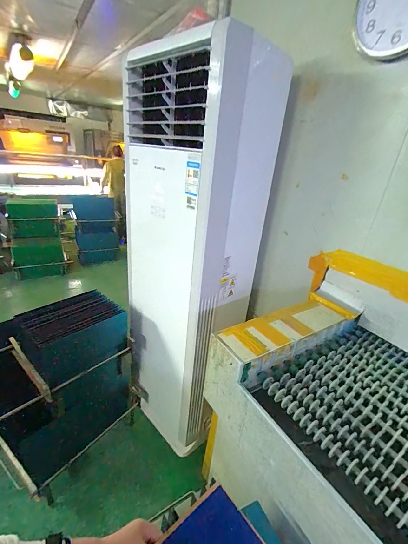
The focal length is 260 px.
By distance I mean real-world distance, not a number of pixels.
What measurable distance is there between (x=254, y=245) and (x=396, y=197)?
541mm

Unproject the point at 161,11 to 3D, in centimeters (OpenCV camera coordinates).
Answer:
(-30.8, -188.7, 190.2)

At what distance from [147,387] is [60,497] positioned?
652mm

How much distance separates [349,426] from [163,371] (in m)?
1.22

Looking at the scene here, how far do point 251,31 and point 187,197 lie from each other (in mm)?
517

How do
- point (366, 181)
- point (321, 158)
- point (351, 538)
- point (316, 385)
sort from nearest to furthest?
point (351, 538) < point (316, 385) < point (366, 181) < point (321, 158)

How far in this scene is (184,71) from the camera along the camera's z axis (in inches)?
34.68

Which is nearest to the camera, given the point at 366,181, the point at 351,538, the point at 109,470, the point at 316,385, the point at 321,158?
the point at 351,538

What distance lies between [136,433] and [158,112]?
5.654ft

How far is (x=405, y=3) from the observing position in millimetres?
746

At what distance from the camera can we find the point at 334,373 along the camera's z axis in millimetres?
804

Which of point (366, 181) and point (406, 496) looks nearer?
point (406, 496)

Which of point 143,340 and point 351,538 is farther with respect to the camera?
point 143,340

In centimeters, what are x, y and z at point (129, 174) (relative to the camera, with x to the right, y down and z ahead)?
(-34.8, -45.7, 123.4)

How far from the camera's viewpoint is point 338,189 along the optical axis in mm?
1014

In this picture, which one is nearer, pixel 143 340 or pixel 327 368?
pixel 327 368

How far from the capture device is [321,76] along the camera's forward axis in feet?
3.29

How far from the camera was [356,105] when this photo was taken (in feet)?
3.06

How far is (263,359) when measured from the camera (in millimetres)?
766

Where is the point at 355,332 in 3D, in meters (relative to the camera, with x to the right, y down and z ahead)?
(0.594, 0.236, 1.031)

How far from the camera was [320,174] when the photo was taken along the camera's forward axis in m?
1.07

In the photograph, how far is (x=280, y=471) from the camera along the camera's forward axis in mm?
616

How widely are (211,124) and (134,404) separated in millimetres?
1607
